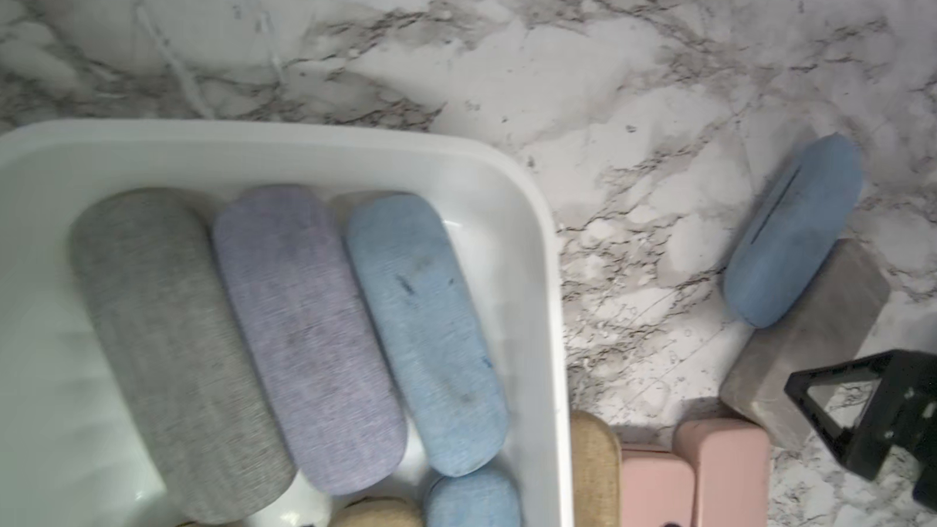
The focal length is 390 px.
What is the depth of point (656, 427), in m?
0.31
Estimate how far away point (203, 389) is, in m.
0.19
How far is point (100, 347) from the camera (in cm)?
18.9
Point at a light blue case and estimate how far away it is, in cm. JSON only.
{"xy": [798, 223], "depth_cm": 28.7}
